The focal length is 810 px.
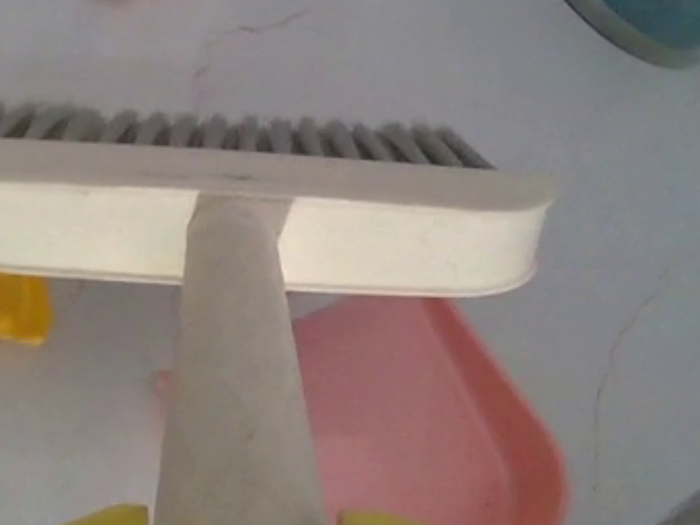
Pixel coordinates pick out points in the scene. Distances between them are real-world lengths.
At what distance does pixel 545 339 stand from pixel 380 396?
0.110 meters

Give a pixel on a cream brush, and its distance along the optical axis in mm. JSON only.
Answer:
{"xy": [226, 222], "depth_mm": 164}

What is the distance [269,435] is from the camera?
0.345 ft

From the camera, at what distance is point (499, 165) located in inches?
17.94

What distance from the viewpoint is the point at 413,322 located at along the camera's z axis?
0.386 m

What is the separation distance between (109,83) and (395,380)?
0.182 m

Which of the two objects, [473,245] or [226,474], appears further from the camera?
[473,245]

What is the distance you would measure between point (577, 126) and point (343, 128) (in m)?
0.313

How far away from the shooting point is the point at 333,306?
14.35 inches

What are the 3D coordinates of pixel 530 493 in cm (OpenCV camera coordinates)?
(8.2, 10.6, 38.6)

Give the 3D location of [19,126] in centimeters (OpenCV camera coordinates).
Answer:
(-8.7, -3.6, 20.3)

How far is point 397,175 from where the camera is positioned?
0.191m

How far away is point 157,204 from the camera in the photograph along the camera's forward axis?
0.563ft

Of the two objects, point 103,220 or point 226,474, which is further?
point 103,220

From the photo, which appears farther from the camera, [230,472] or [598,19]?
[598,19]

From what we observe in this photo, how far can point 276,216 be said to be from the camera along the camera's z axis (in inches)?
6.98

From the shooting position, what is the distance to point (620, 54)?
0.559 meters

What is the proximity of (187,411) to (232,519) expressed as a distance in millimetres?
25
